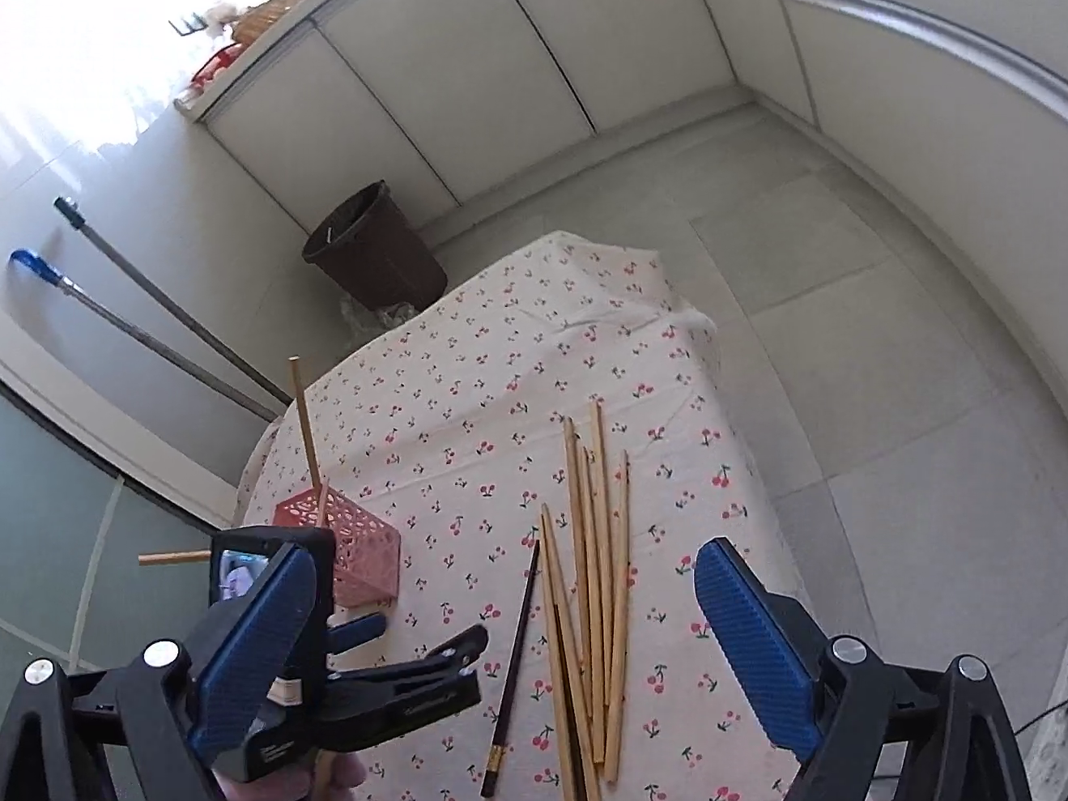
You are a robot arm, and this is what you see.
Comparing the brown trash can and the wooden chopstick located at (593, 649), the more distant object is the brown trash can.
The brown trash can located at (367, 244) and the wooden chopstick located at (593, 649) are 953 mm apart.
